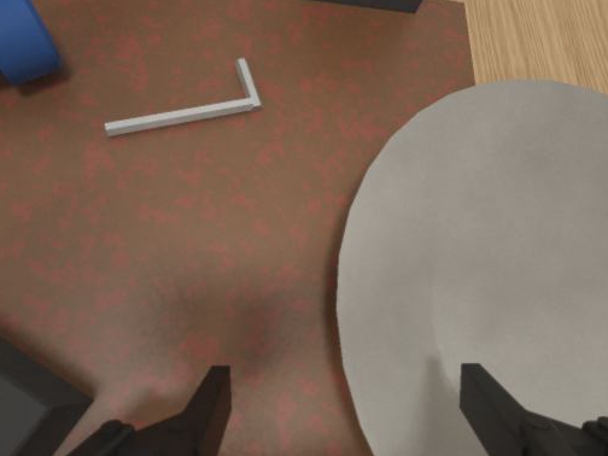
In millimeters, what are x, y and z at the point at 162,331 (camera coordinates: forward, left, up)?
(150, 48, -35)

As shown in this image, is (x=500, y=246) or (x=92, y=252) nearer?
(x=92, y=252)

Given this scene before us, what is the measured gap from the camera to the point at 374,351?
0.14 m

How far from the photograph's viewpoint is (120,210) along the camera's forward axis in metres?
0.16

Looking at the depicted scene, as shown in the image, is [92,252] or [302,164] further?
[302,164]

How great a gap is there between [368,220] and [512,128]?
8.3 cm

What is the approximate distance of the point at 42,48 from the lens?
152 mm

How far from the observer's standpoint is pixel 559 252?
0.19 metres

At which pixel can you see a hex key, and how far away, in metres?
(196, 112), 0.174 metres

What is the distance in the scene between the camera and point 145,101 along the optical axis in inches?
6.94

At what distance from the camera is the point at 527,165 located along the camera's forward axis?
0.633ft

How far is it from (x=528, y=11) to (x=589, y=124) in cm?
8.4

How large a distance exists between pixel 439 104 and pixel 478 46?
0.07 m

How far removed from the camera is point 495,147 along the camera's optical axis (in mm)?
187

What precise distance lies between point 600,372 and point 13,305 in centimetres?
21.2

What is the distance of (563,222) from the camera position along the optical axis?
19.2 cm

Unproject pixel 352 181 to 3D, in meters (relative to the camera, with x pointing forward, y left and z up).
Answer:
(0.183, -0.020, 0.019)

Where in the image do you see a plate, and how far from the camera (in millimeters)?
(480, 266), 177 millimeters

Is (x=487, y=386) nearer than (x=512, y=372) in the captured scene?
Yes
